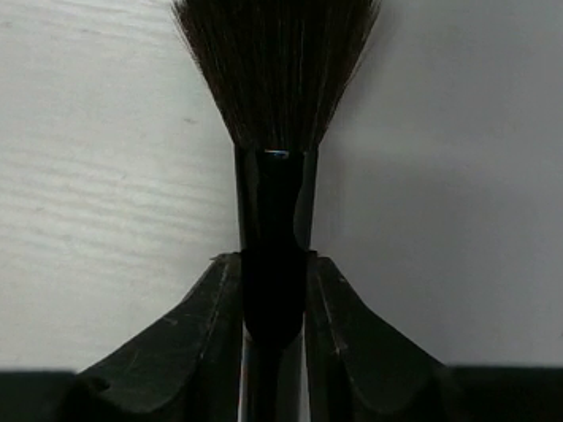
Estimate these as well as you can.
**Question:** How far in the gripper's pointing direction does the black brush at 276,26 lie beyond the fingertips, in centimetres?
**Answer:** About 2.7 centimetres.

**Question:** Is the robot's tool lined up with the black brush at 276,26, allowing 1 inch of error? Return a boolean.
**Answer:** false

